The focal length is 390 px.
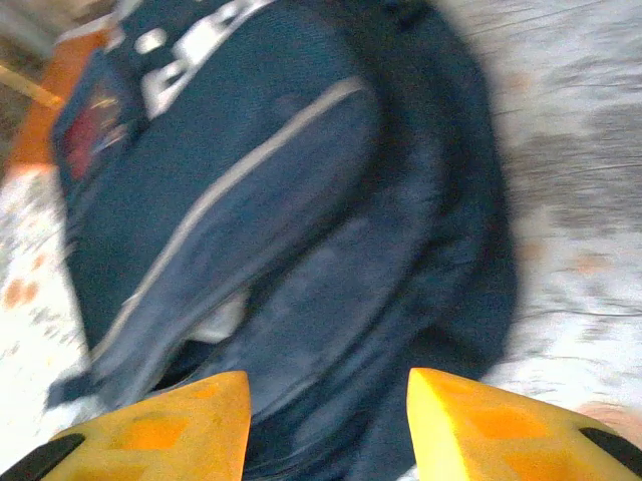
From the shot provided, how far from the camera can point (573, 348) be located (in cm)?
20.7

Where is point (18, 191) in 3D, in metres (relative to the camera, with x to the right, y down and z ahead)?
(-0.445, -0.070, 0.564)

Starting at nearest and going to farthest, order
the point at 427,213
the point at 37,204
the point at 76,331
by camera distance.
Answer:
the point at 427,213
the point at 76,331
the point at 37,204

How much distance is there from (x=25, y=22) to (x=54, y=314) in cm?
53.9

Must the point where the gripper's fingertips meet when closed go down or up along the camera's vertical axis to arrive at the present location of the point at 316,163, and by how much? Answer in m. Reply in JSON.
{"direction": "up", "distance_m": 0.069}

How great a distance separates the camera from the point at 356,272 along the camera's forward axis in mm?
188

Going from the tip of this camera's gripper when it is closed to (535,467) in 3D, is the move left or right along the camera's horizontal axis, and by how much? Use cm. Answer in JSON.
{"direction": "right", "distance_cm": 3.1}

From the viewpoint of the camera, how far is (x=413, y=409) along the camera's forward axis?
88 mm

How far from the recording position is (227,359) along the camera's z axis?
0.21 metres

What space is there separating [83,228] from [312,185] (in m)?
0.21

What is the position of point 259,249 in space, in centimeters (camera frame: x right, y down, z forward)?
(-3.0, 0.4, 18.1)

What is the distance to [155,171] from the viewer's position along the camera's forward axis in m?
0.24

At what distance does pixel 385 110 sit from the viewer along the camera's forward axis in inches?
6.86

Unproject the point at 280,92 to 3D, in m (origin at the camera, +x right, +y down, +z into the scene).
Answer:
(-0.022, -0.074, 0.196)

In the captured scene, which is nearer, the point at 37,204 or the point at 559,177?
the point at 559,177

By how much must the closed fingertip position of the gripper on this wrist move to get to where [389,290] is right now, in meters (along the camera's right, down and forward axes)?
(0.030, -0.012, 0.093)

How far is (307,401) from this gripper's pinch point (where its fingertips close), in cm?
11.9

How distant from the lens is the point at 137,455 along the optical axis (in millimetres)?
59

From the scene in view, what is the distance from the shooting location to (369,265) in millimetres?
186

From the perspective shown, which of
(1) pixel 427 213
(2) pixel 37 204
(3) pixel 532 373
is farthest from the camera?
(2) pixel 37 204

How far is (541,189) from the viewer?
0.24 m

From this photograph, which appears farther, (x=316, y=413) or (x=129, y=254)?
(x=129, y=254)

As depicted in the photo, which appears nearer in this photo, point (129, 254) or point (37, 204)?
point (129, 254)

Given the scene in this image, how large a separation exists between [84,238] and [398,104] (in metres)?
0.24

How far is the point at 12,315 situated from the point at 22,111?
0.40 meters

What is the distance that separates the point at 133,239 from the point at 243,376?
0.18 metres

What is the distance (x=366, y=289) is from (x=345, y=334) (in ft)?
0.08
